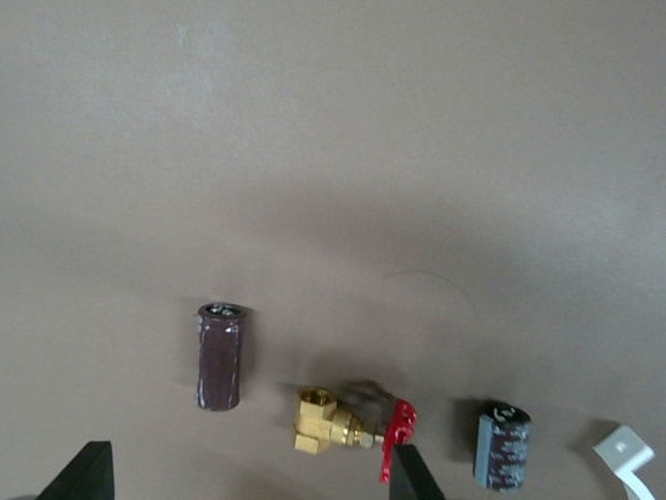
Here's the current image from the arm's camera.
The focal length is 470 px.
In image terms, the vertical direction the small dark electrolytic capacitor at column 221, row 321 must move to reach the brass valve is down.
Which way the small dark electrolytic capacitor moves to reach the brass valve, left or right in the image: right.
